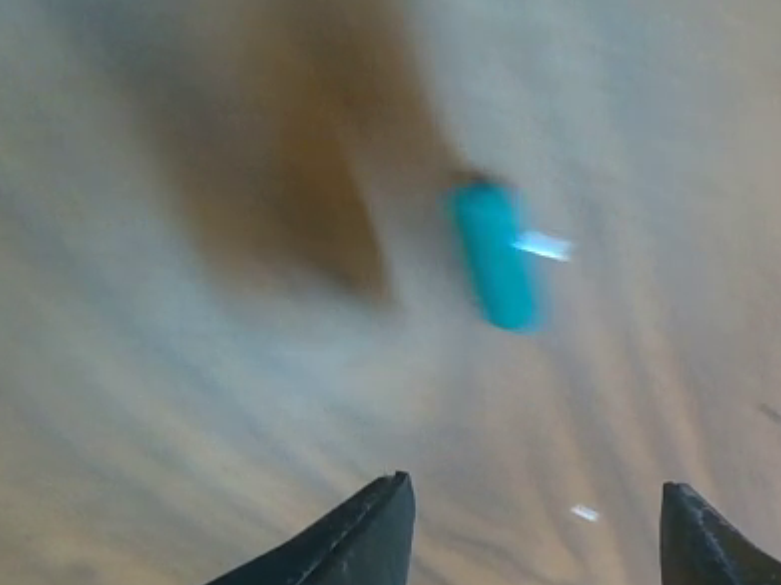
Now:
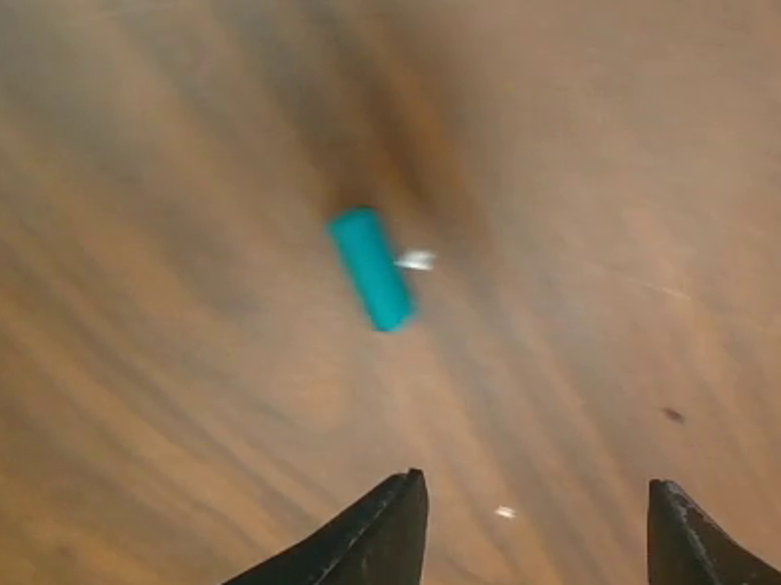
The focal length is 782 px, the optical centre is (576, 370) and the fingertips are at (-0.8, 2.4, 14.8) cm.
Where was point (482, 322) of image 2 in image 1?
[599, 315]
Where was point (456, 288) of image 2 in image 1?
[581, 280]
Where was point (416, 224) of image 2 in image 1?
[550, 206]
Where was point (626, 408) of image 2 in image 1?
[726, 406]
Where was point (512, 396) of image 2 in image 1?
[615, 393]
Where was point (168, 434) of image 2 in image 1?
[222, 438]
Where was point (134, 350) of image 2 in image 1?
[191, 341]
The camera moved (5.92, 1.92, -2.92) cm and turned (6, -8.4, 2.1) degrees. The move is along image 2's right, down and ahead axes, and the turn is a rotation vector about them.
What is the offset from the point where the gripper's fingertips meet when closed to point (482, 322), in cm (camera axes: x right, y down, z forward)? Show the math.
In image 1: (599, 315)
Lens distortion: small
With the camera's turn undone = (599, 315) rotated by (-6, 8.4, -2.1) degrees = (714, 394)
Disparity in x = 714 - 482 = 232 px
Pixels from centre = 714 - 576 = 138 px
Depth = (focal length * move right - pixels from centre * move ahead) / disparity = (782 * 5.92 - 138 * (-2.92)) / 232 = (4629.44 - (-402.96)) / 232 = 5032.4 / 232 = 21.7 cm
Right of the camera = (x - centre x) * depth / focal length = (482 - 576) * 21.7 / 782 = -2.6 cm
Down from the camera = (y - centre y) * depth / focal length = (322 - 370) * 21.7 / 782 = -1.3 cm
From the fingertips = (right, down, depth) - fingertips = (-2.6, -1.3, 21.7) - (-0.8, 2.4, 14.8) = (-1.8, -3.7, 6.9) cm
Between the fingers? no
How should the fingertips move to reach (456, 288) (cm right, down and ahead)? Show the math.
In image 1: (581, 280)
Lens distortion: small
With the camera's turn undone = (581, 280) rotated by (-6, 8.4, -2.1) degrees = (694, 360)
Disparity in x = 694 - 456 = 238 px
Pixels from centre = 694 - 576 = 118 px
Depth = (focal length * move right - pixels from centre * move ahead) / disparity = (782 * 5.92 - 118 * (-2.92)) / 238 = (4629.44 - (-344.56)) / 238 = 4974 / 238 = 20.9 cm
Right of the camera = (x - centre x) * depth / focal length = (456 - 576) * 20.9 / 782 = -3.2 cm
Down from the camera = (y - centre y) * depth / focal length = (288 - 370) * 20.9 / 782 = -2.2 cm
From the fingertips = (right, down, depth) - fingertips = (-3.2, -2.2, 20.9) - (-0.8, 2.4, 14.8) = (-2.4, -4.6, 6.1) cm
Between the fingers? no
